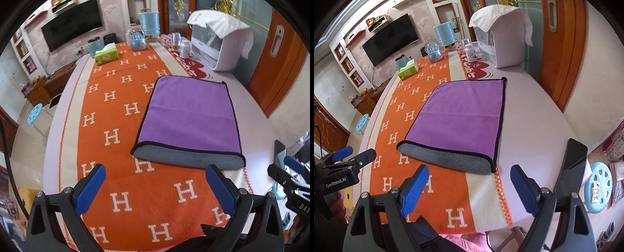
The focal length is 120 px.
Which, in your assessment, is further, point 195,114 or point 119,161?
point 195,114

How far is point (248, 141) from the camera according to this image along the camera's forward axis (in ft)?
0.935

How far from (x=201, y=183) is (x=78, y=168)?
1.055ft

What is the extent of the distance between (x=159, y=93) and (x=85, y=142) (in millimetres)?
282

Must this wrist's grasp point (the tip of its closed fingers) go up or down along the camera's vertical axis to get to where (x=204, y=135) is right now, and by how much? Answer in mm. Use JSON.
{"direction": "up", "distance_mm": 25}

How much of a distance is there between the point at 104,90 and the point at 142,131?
26.2 centimetres

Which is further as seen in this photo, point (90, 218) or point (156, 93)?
point (156, 93)

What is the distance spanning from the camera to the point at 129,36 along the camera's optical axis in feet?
1.830

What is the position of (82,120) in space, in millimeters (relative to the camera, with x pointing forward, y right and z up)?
(354, -246, 36)

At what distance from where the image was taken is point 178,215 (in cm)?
20.9

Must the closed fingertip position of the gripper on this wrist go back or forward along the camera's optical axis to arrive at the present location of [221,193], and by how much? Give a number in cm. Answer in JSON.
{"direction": "back", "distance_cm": 5.5}

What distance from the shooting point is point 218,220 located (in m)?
0.188

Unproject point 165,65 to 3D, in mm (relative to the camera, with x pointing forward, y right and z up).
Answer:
(492, 50, 305)

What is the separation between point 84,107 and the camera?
385 millimetres

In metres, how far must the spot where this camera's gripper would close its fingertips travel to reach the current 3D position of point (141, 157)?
0.148

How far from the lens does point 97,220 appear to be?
0.202 m

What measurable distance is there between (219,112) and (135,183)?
0.323 meters

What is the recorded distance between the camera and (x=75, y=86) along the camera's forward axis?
0.469 metres

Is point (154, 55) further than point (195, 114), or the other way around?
point (154, 55)

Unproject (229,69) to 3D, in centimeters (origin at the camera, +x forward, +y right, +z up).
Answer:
(45.2, 38.2, 31.1)

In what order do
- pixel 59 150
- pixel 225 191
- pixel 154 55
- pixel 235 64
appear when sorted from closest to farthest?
pixel 225 191, pixel 59 150, pixel 235 64, pixel 154 55

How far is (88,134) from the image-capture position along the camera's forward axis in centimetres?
32.6

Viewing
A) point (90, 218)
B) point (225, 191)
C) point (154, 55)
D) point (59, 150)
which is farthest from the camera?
point (154, 55)

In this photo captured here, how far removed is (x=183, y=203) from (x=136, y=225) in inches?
4.66

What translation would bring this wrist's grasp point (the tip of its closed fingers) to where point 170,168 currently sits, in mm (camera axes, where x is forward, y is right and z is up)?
(136, 38, -52)

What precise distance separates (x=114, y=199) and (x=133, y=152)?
0.122 meters

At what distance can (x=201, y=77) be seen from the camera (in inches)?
17.35
